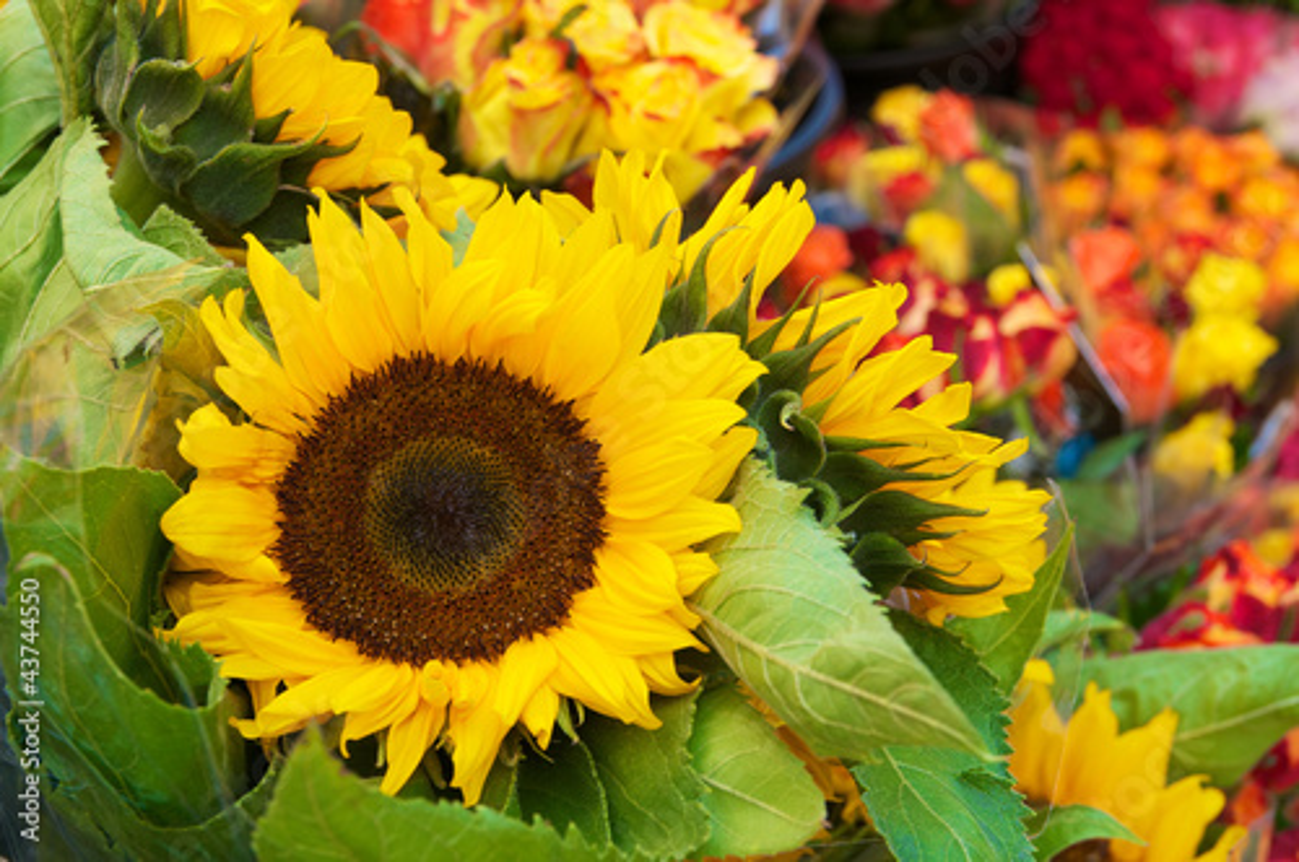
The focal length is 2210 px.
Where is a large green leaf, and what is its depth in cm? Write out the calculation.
Location: (817, 634)
Opposite edges: (736, 492), (980, 756)
Apparent size = sqrt((980 - 736)**2 + (756 - 492)**2) = 359 px
Real size ~ 8.3 cm
Depth = focal length * real size / apparent size = 2210 * 8.3 / 359 = 51.1 cm
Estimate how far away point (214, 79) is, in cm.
59.2
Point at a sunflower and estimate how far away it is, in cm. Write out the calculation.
Location: (455, 486)
Opposite edges: (242, 725), (668, 268)
Apparent size = sqrt((668 - 242)**2 + (725 - 268)**2) = 625 px
Real size ~ 15.4 cm
Depth = focal length * real size / apparent size = 2210 * 15.4 / 625 = 54.5 cm
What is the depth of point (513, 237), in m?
0.541
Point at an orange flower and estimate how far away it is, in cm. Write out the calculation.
Location: (1139, 364)
Opposite edges: (1123, 320), (1154, 419)
Apparent size = sqrt((1154 - 1123)**2 + (419 - 320)**2) = 104 px
Real size ~ 5.4 cm
Depth = focal length * real size / apparent size = 2210 * 5.4 / 104 = 114.8 cm
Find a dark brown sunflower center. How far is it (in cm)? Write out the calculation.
Location: (440, 512)
Opposite edges: (276, 556), (601, 468)
Apparent size = sqrt((601 - 276)**2 + (556 - 468)**2) = 337 px
Real size ~ 8.4 cm
Depth = focal length * real size / apparent size = 2210 * 8.4 / 337 = 55.1 cm
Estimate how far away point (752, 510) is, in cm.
53.3
